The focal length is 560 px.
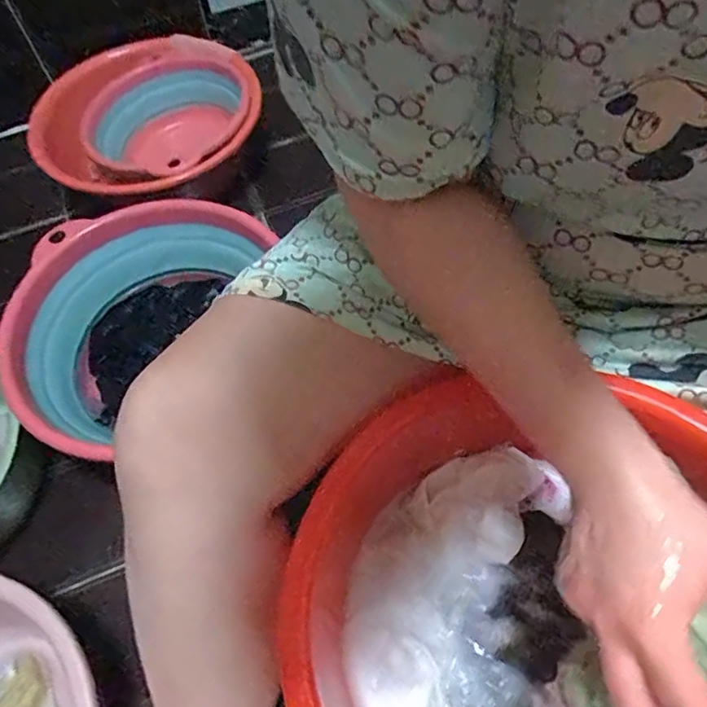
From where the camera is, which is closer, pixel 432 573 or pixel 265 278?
pixel 265 278

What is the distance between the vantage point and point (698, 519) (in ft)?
0.94

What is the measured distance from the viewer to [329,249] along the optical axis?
42.3cm

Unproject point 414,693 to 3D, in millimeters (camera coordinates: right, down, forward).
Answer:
(50, 275, 454)

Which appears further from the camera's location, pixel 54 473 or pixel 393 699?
pixel 54 473

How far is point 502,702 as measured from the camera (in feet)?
1.48

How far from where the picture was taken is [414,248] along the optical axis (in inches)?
15.05

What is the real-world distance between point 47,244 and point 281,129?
1.419 ft

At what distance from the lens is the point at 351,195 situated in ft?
1.26

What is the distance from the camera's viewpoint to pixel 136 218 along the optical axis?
2.555 feet

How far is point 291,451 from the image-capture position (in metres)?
0.40

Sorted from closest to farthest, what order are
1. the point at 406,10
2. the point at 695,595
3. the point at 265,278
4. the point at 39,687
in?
the point at 406,10, the point at 695,595, the point at 265,278, the point at 39,687

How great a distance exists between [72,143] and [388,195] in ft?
2.55

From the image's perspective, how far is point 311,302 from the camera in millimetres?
397

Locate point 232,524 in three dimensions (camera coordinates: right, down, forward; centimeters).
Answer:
(-8.5, 11.9, 39.3)

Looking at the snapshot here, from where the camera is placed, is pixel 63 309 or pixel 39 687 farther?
pixel 63 309

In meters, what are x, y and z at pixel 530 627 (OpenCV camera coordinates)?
(0.150, 0.233, 0.476)

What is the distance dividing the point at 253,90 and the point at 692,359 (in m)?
0.74

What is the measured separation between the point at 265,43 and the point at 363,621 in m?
1.08

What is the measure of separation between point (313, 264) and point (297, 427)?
11.9cm

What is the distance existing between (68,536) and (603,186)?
751 millimetres

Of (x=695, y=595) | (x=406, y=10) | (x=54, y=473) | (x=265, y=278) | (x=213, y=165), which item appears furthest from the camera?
(x=213, y=165)

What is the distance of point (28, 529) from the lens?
0.71 metres
